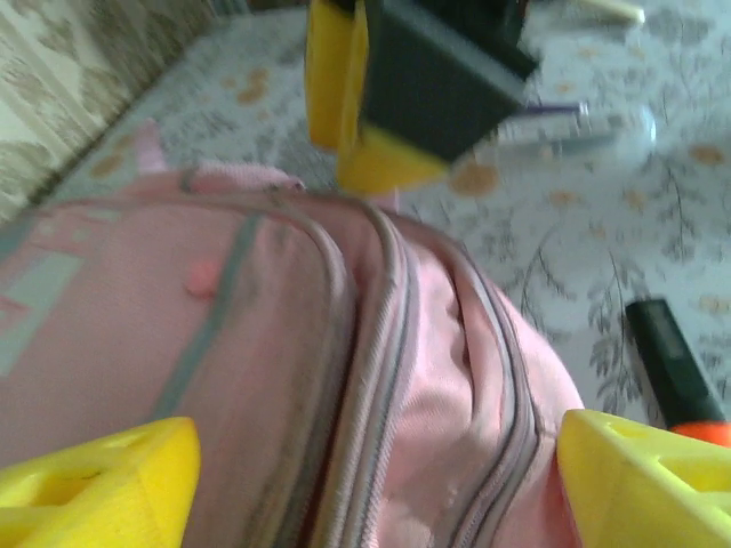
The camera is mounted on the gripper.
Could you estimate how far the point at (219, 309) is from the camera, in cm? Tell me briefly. The point at (219, 309) is at a depth of 16.1cm.
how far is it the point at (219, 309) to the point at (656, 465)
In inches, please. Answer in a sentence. The segment joining the point at (219, 309) and the point at (656, 465) has a length of 5.4in.
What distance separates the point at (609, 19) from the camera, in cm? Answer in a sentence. Along the camera's viewing axis, the point at (609, 19) is 44.1cm out.
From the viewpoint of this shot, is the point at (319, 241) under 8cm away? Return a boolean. False
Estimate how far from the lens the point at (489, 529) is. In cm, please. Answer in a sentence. Relative to the camera, the point at (489, 529) sits at a depth of 14.7cm.
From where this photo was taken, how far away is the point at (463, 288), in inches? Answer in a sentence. The point at (463, 288) has a depth from the camera of 7.1in.
